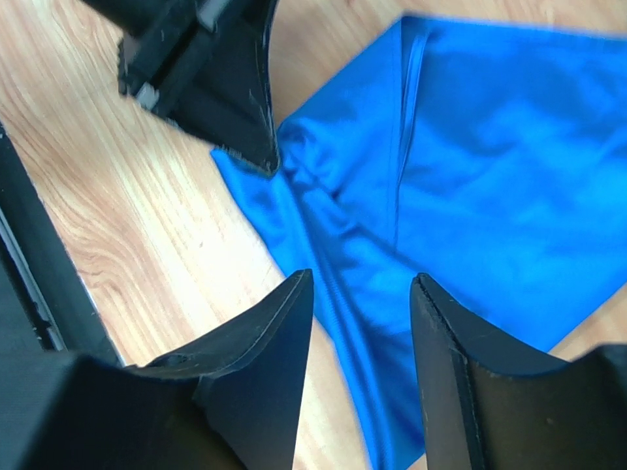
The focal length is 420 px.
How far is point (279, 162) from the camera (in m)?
0.27
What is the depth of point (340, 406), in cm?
26.4
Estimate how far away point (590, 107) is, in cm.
28.4
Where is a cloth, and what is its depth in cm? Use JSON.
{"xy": [472, 175], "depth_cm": 28.1}
